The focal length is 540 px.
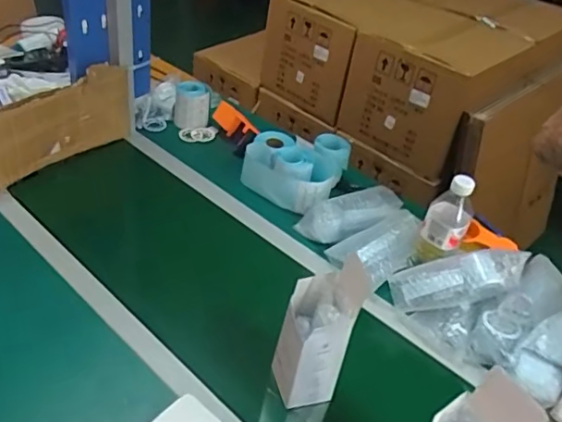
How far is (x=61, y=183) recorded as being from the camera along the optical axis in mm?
1153

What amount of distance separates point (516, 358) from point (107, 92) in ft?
2.981

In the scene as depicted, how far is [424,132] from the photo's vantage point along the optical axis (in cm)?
172.0

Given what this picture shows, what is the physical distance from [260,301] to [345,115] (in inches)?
38.74

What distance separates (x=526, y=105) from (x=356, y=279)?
1285 mm

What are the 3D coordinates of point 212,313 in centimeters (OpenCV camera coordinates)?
(-14.1, 20.2, 108.4)

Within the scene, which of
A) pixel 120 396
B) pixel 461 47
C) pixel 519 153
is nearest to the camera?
pixel 120 396

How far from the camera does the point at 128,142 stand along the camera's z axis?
1.239 m

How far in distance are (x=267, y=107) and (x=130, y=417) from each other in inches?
58.09

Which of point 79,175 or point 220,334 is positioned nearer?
point 220,334

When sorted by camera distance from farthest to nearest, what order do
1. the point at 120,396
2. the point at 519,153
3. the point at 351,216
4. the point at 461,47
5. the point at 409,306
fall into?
the point at 519,153 → the point at 461,47 → the point at 351,216 → the point at 409,306 → the point at 120,396

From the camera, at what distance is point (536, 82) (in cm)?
176.0

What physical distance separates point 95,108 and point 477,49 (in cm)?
105.8

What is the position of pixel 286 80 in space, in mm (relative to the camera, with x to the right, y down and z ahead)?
(11, -470, 1960)

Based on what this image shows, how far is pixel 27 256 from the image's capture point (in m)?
0.933

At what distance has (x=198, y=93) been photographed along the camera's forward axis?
1.291 m

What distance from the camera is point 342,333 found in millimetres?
718

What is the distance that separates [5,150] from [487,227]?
965 mm

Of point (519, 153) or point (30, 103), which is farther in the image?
point (519, 153)

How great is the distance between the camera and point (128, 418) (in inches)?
29.29

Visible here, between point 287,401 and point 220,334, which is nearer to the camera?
point 287,401

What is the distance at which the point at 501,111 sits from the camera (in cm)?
176.8

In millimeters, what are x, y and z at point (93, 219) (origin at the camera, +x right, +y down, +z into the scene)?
(-415, 19, 1157)
